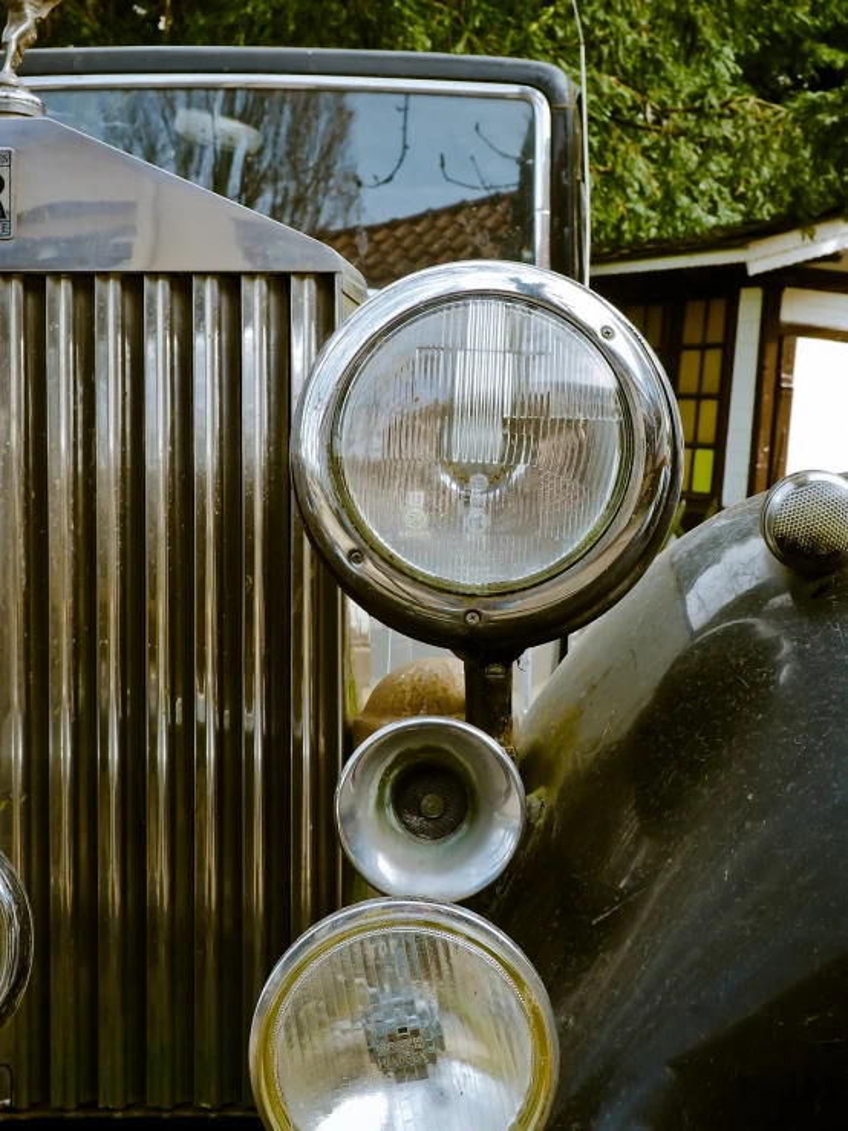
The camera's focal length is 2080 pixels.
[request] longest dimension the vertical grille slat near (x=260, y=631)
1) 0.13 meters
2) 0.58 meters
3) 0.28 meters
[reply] 2) 0.58 meters
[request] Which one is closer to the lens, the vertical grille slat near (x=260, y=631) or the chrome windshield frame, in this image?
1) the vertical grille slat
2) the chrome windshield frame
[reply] 1) the vertical grille slat
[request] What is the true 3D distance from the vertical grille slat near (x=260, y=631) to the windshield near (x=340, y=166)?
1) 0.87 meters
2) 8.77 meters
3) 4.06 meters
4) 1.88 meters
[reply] 1) 0.87 meters
